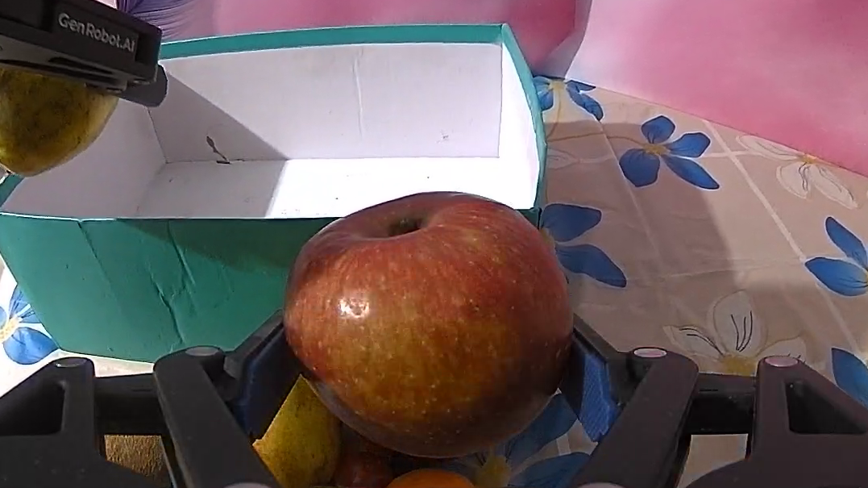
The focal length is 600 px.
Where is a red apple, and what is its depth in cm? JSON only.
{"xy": [429, 321], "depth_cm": 9.9}
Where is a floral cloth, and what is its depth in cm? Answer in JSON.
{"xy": [779, 248], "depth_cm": 35.7}
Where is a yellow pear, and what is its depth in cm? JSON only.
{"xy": [300, 438], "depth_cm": 22.7}
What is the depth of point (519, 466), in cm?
25.3
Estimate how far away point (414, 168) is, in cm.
45.3
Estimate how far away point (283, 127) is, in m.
0.456
